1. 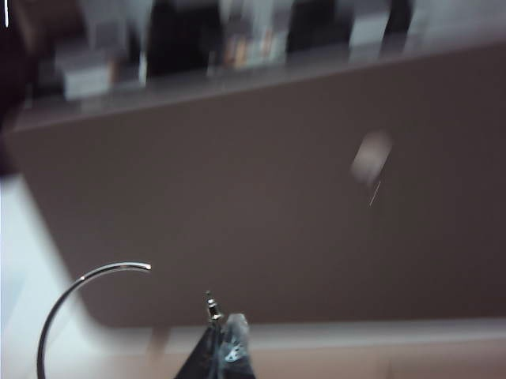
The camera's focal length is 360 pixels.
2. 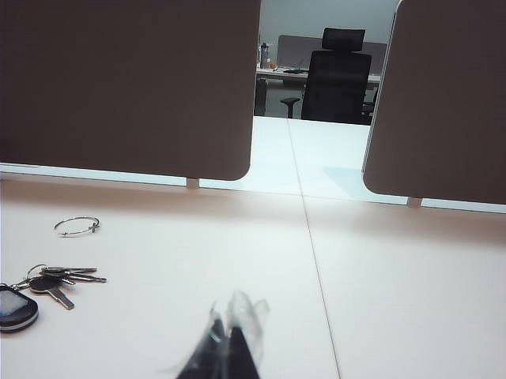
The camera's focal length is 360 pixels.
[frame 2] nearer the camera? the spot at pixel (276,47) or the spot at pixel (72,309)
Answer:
The spot at pixel (72,309)
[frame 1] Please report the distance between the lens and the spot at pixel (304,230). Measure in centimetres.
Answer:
40.6 cm
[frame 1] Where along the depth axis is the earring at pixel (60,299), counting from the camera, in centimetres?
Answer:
68.5 cm
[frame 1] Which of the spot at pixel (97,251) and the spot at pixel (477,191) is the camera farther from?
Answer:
The spot at pixel (97,251)
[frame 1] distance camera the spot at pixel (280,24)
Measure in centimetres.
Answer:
269.0 cm
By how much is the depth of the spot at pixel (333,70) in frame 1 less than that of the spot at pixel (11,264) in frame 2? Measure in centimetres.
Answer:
8.2 cm
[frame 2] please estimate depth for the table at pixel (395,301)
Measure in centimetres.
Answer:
39.7 cm
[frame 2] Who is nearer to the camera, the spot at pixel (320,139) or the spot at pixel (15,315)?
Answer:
The spot at pixel (15,315)
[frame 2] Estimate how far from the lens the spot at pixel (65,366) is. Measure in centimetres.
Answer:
29.1 cm
